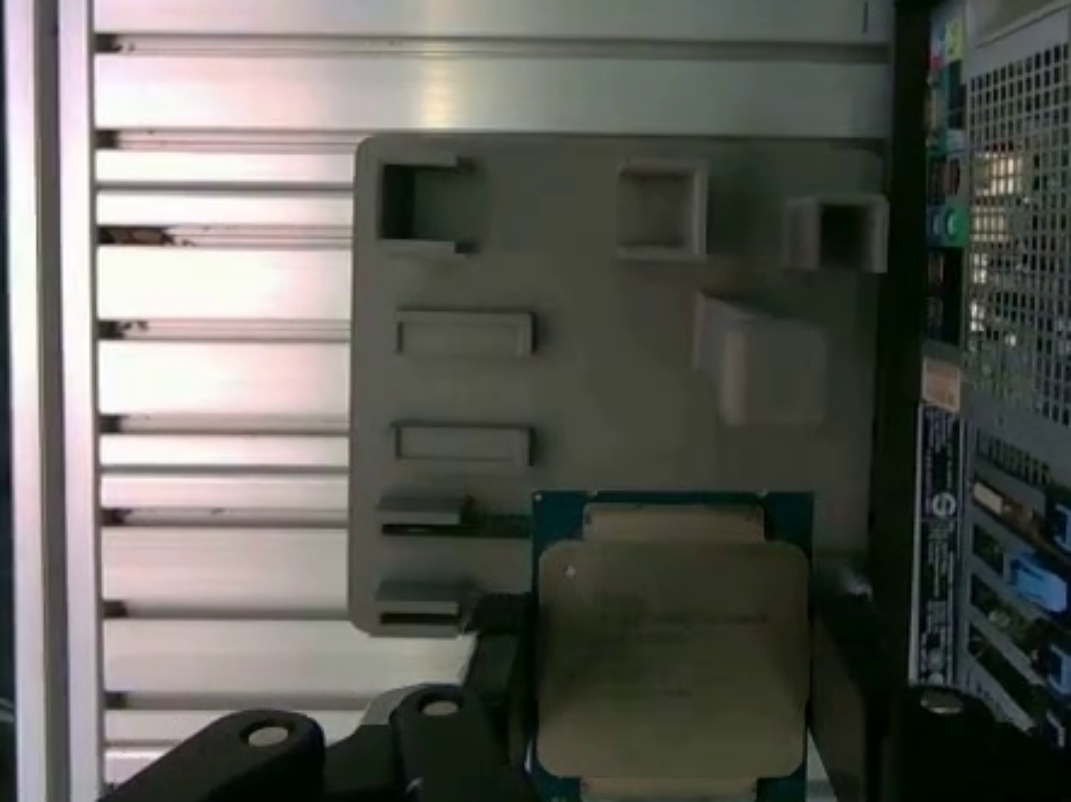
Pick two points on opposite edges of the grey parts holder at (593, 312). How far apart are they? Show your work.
True size ≈ 21.5 cm
Opposite edges: (351, 382), (870, 392)
Size in the image = √((870 - 351)² + (392 - 382)²) = 519 px
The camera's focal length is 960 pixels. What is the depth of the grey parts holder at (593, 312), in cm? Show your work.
Depth = focal length · true size / size in the image = 960 · 21.5 / 519 = 39.8 cm
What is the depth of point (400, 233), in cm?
37.3
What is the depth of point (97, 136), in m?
0.394
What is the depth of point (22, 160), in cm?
38.8
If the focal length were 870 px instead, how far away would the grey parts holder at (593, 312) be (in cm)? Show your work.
Depth = focal length · true size / size in the image = 870 · 21.5 / 519 = 36.0 cm
